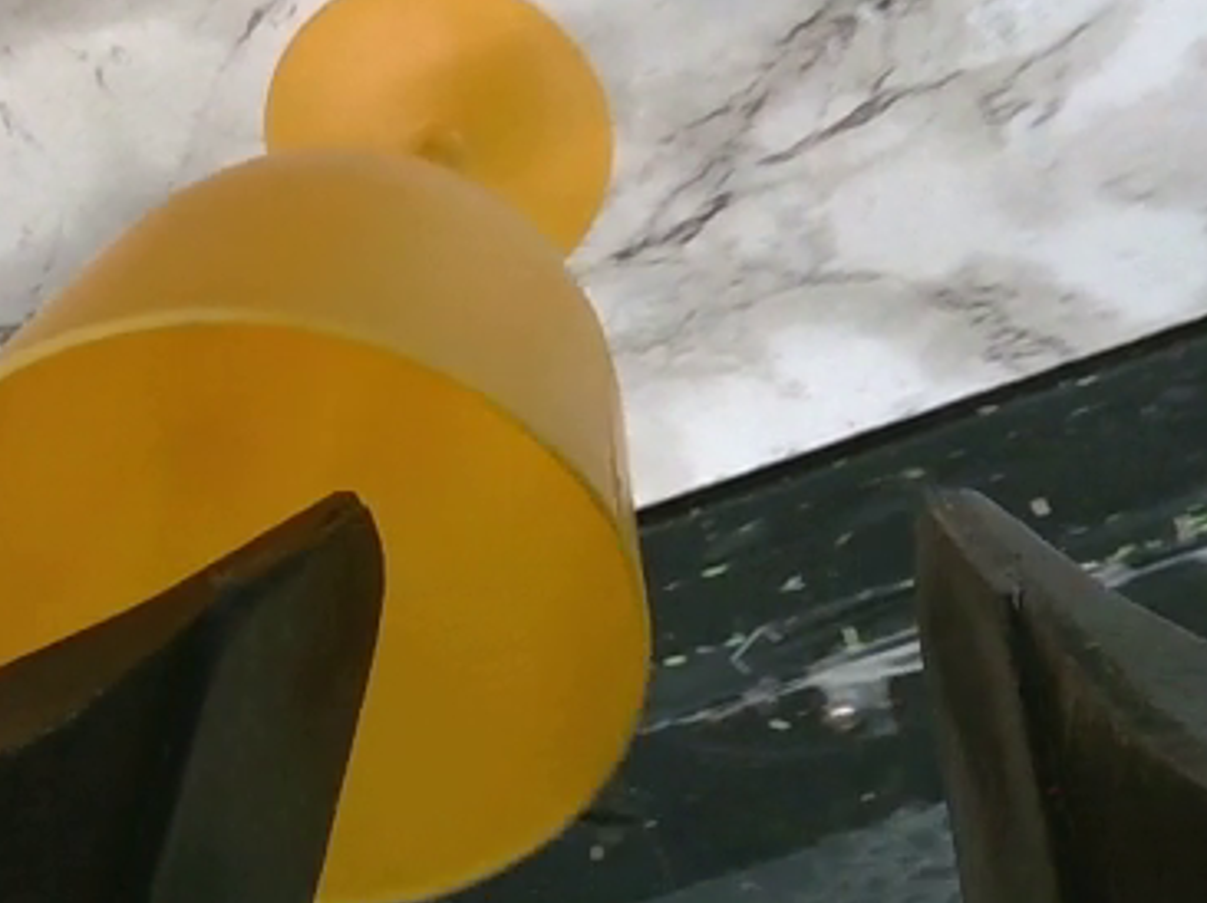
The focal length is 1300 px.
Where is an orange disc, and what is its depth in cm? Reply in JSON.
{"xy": [436, 67], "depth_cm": 27.4}
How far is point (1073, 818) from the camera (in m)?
0.089
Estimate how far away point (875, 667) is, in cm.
35.4
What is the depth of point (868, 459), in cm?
32.7
